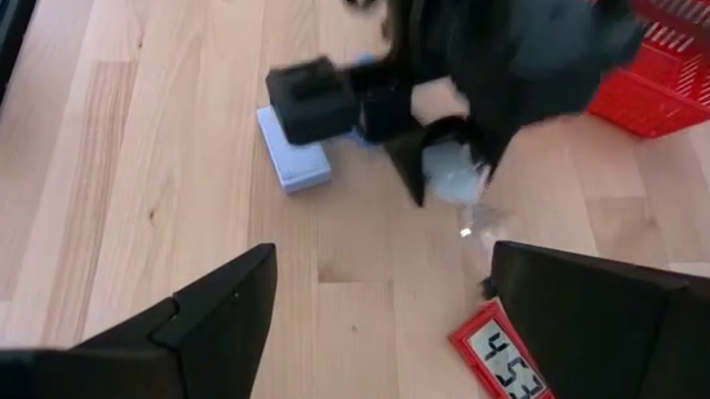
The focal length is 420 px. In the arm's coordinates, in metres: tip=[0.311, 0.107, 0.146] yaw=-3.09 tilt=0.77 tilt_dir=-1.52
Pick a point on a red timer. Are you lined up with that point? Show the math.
Red timer: pixel (488, 345)
Spot straight below the gripper: (365, 325)
Gap right in the picture ~ 0.073 m
Gap up in the picture ~ -0.012 m
Picture right, in the arm's axes = (cos(yaw), sin(yaw)) = (cos(-3.09), sin(-3.09)) = (-0.999, -0.052)
Picture up, in the arm's axes = (-sin(yaw), cos(yaw)) = (0.052, -0.999)
Move = gap right * picture right + gap up * picture up = 0.073 * (-0.999, -0.052) + (-0.012) * (0.052, -0.999) = (-0.074, 0.008) m
Target = tip + move = (0.311, 0.107) + (-0.074, 0.008) = (0.237, 0.115) m
Distance to move = sqrt((-0.074)**2 + 0.008**2) = 0.074 m
Lined up (within 0.02 m)? 0.074 >= 0.02, so no
